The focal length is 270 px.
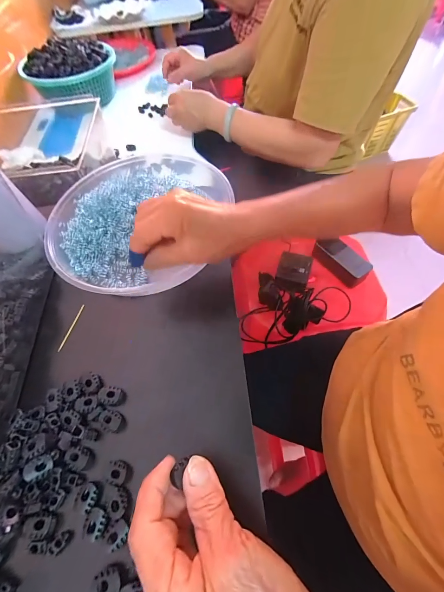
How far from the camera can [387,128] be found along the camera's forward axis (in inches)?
54.81

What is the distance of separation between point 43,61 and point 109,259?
704mm

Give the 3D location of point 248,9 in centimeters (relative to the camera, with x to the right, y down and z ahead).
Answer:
(10.1, -108.9, 103.9)

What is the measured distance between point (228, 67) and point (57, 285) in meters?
0.733

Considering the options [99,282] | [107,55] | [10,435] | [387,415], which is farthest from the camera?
[107,55]

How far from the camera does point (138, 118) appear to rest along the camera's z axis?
0.721 meters

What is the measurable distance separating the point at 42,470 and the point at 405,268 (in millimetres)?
690

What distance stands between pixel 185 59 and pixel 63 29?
0.553 metres

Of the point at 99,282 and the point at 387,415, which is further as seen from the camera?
the point at 99,282

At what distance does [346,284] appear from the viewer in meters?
0.620

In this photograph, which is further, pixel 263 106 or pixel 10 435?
pixel 263 106

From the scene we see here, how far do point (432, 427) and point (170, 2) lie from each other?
1402mm

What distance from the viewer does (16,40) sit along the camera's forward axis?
98.7cm

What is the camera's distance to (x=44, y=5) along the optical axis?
0.952m

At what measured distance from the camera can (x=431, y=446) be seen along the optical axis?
225mm

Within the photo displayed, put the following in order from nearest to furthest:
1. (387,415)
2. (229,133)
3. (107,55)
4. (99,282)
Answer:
(387,415), (99,282), (229,133), (107,55)

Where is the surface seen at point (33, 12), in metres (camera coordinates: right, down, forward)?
(-0.648, -0.972, 0.939)

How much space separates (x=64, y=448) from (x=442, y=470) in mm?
311

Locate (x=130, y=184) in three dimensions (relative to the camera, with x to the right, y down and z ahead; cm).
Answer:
(-13.1, -15.9, 39.1)

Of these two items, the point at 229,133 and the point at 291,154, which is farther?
the point at 229,133

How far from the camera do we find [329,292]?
62.1 centimetres

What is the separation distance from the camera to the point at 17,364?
0.273 metres

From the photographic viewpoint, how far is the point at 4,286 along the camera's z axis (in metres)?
0.321
